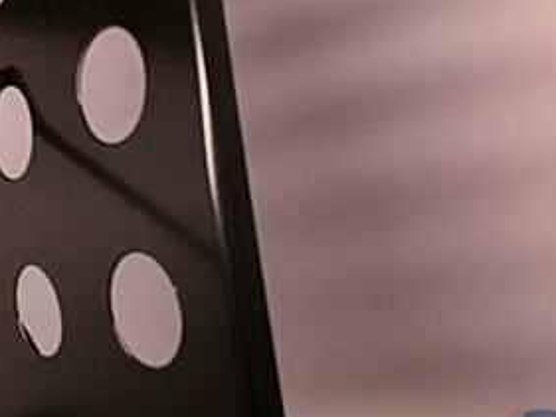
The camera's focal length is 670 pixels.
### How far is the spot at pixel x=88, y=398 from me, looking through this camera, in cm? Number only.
13.7

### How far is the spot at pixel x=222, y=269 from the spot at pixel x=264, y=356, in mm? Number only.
16

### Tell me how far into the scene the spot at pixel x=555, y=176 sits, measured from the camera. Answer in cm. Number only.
57.3

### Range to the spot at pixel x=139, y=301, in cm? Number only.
12.2

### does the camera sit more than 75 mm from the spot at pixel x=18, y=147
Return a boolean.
True

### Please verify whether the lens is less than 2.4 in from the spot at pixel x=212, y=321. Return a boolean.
False

